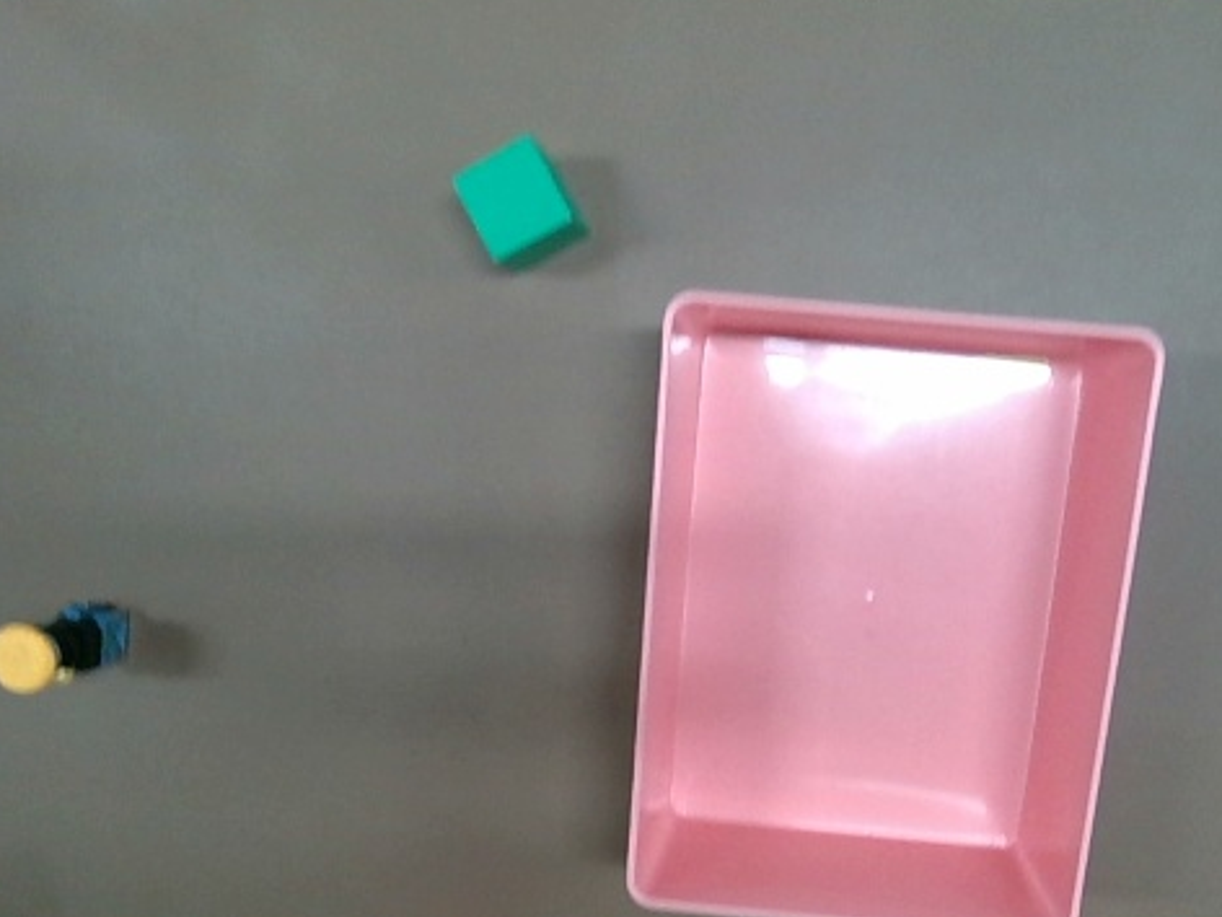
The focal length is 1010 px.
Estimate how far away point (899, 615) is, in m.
0.605
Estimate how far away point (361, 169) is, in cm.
57.7
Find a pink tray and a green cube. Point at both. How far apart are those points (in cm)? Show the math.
Pink tray: pixel (897, 503), depth ≈ 59.3 cm
Green cube: pixel (516, 200), depth ≈ 53.0 cm
Gap in the image plane ≈ 26.2 cm
Depth gap = 59.3 − 53.0 = 6.3 cm
Total distance = √(gap in the image plane² + depth gap²) = √(26.2² + 6.3²) = 26.9 cm
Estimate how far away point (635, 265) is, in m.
0.578
